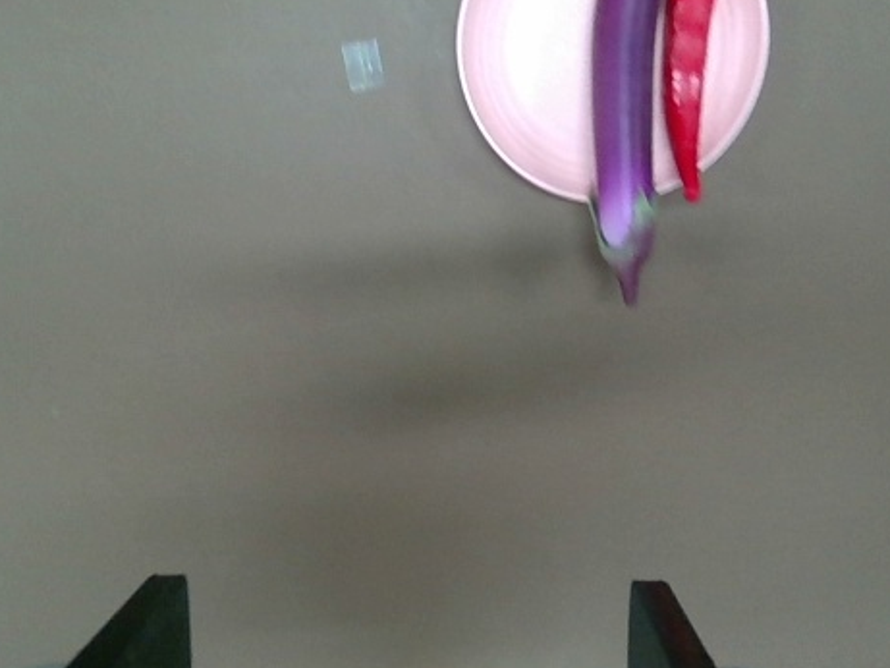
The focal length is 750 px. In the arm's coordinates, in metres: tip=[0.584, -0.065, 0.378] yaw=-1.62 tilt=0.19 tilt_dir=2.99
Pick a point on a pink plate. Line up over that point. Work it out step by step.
Pink plate: pixel (528, 2)
Spot straight below the gripper: (454, 250)
Error right in the image: about 0.051 m
Error up in the image: about 0.164 m
Image right, in the arm's axes = (cos(yaw), sin(yaw)) = (cos(-1.62), sin(-1.62)) = (-0.049, -0.999)
Image up, in the arm's axes = (-sin(yaw), cos(yaw)) = (0.999, -0.049)
Move = error right * image right + error up * image up = 0.051 * (-0.049, -0.999) + 0.164 * (0.999, -0.049) = (0.161, -0.059) m
Goal = tip + move = (0.584, -0.065) + (0.161, -0.059) = (0.745, -0.124) m
Distance to move = sqrt(0.161^2 + (-0.059)^2) = 0.171 m
Already lined up (within 0.02 m)? 0.171 >= 0.02, so no
